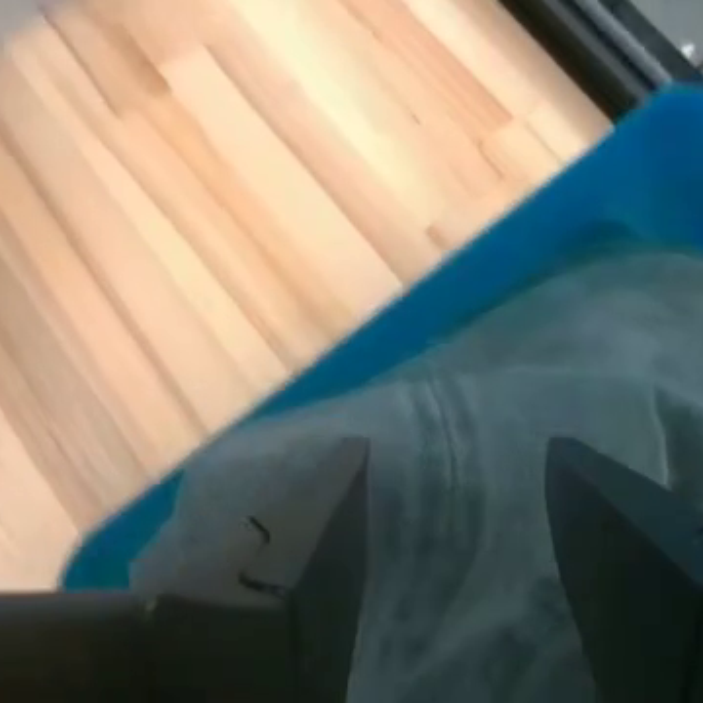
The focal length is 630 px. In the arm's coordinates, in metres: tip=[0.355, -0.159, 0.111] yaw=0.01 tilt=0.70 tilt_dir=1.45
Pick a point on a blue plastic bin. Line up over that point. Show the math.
Blue plastic bin: at (686, 176)
Where the gripper would land: (395, 521)
Offset right in the picture ≈ 0.106 m
Offset up in the picture ≈ 0.126 m
Picture right, in the arm's axes = (cos(yaw), sin(yaw)) = (cos(0.01), sin(0.01)) = (1.000, 0.010)
Picture up, in the arm's axes = (-sin(yaw), cos(yaw)) = (-0.010, 1.000)
Move = offset right × picture right + offset up × picture up = 0.106 × (1.000, 0.010) + 0.126 × (-0.010, 1.000) = (0.105, 0.127) m
Target = tip + move = (0.355, -0.159) + (0.105, 0.127) = (0.460, -0.032) m
Length of the move = √(0.105² + 0.127²) = 0.165 m
Lined up before moving (within 0.02 m)? 0.165 ≥ 0.02, so no
